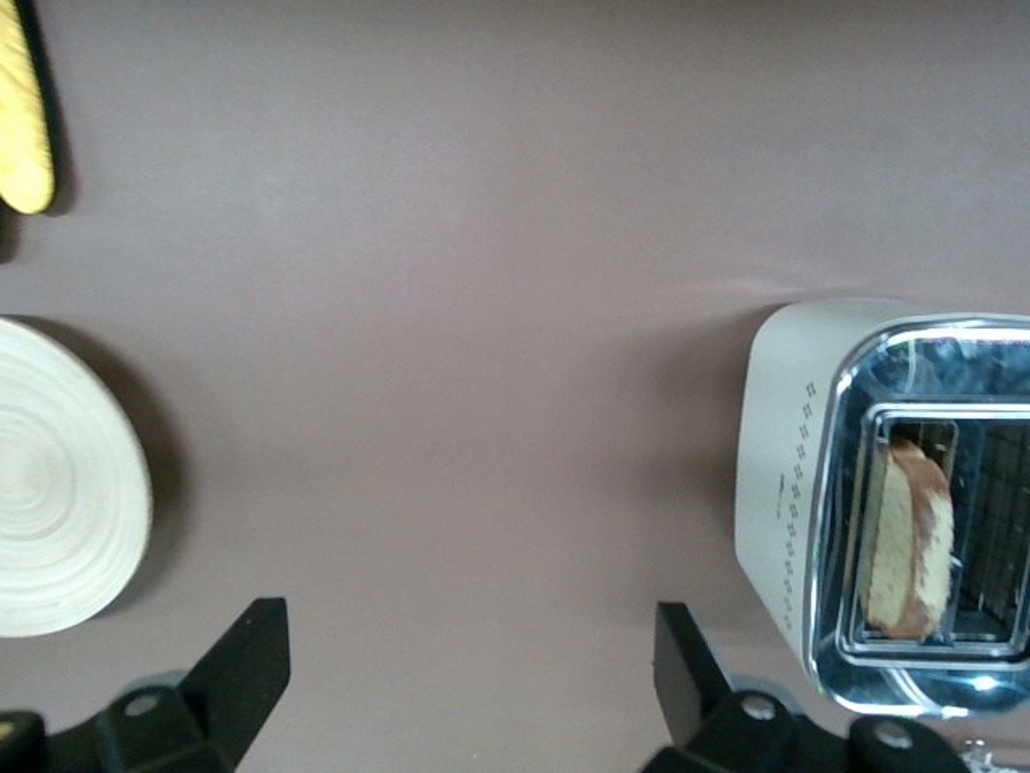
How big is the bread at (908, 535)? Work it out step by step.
Actual span: about 11.2 cm
Opposite edges: (901, 638), (915, 447)
Span in pixels = sqrt((915 - 901)^2 + (638 - 447)^2) = 192 px
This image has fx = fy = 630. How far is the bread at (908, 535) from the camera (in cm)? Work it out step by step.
Distance = focal length * actual span / span in pixels = 630 * 11.2 / 192 = 36.8 cm
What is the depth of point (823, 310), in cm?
44.6
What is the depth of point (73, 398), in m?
0.533
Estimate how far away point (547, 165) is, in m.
0.496
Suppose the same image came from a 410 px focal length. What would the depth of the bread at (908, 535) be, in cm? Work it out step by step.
Distance = focal length * actual span / span in pixels = 410 * 11.2 / 192 = 23.9 cm
